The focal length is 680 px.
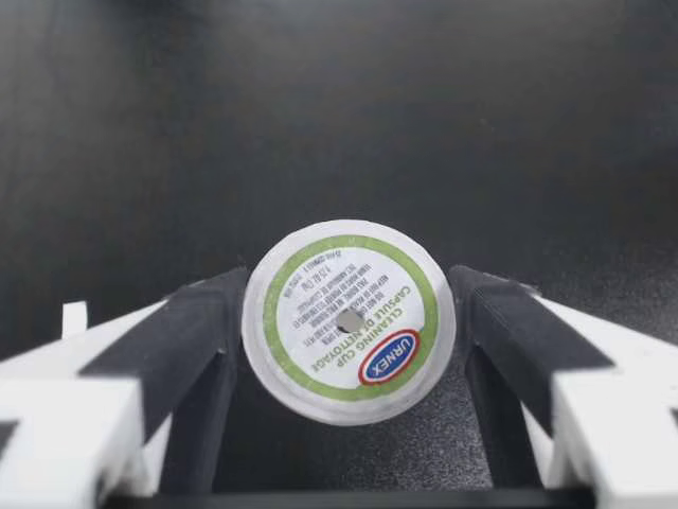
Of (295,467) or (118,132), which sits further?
(118,132)

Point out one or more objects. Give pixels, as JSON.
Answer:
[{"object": "capsule", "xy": [350, 320]}]

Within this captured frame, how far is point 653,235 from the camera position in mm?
279

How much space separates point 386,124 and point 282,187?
56 mm

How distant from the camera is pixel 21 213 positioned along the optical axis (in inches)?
10.73

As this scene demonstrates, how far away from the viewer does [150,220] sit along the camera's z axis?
0.274 m

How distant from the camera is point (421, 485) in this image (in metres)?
0.229

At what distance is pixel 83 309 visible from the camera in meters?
0.254

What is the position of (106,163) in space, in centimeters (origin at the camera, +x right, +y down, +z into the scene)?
(-10.7, -3.7, 28.6)

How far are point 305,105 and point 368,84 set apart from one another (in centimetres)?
3.1

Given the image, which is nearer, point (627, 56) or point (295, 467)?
point (295, 467)

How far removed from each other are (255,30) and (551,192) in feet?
0.522

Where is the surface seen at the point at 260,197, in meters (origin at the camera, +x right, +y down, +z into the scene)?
(-0.042, -0.022, 0.281)

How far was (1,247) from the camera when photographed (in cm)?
26.5

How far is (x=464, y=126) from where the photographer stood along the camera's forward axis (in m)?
0.303

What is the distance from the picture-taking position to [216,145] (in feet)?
0.960

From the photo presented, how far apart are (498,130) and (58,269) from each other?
0.633 ft
